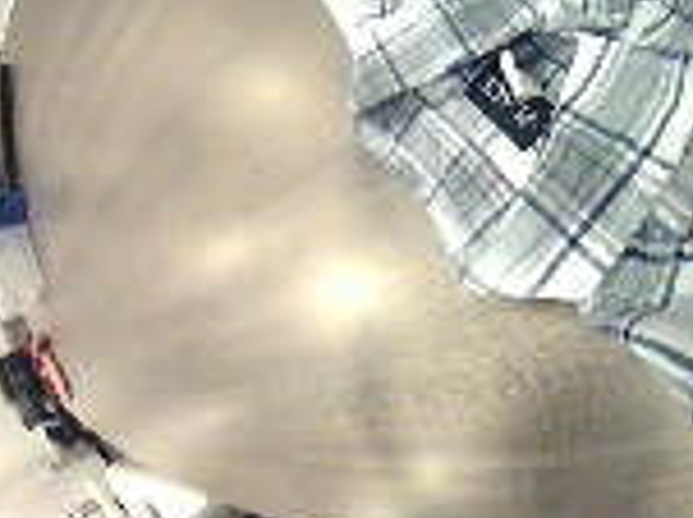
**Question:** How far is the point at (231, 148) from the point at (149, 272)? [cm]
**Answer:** approx. 17.7 cm

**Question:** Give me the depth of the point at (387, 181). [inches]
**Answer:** approx. 7.1 in

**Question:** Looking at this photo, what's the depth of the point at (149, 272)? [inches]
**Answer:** approx. 12.7 in

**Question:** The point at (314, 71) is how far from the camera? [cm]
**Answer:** approx. 18.8 cm

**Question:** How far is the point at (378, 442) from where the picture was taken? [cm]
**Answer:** approx. 21.8 cm

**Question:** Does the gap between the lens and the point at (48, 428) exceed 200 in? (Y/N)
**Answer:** N

